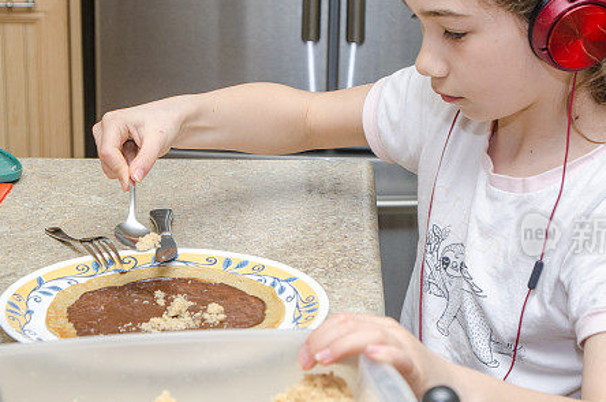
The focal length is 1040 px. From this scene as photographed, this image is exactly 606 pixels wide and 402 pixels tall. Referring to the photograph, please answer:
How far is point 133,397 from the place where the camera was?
0.75 metres

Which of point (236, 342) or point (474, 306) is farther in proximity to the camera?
point (474, 306)

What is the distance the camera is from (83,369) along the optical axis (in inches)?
29.1

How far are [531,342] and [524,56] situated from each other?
30 centimetres

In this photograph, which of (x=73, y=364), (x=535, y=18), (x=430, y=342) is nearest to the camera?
(x=73, y=364)

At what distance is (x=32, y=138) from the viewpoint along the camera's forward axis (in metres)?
2.72

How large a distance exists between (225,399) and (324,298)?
29 cm

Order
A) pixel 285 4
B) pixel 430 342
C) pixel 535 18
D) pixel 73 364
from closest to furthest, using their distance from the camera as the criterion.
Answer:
1. pixel 73 364
2. pixel 535 18
3. pixel 430 342
4. pixel 285 4

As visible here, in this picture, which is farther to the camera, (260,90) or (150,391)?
(260,90)

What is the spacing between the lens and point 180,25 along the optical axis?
8.18ft

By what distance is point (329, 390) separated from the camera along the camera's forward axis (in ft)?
2.32

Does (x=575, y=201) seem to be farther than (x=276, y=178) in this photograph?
No

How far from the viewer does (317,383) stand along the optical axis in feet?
2.35

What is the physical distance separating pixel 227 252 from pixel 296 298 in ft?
0.50

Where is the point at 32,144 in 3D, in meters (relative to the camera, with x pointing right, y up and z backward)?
(-0.71, 0.15, -2.72)

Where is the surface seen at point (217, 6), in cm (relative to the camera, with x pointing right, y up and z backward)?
(-20, 46, -246)

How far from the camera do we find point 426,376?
74 cm

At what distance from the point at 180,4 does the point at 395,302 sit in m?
0.88

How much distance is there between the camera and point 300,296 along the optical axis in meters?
1.05

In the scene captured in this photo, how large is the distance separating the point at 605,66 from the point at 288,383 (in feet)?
1.77

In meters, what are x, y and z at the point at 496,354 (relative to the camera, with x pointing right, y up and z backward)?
(0.21, -0.16, -1.12)

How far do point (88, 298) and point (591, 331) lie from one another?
0.48 m

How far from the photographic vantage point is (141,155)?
1246 mm
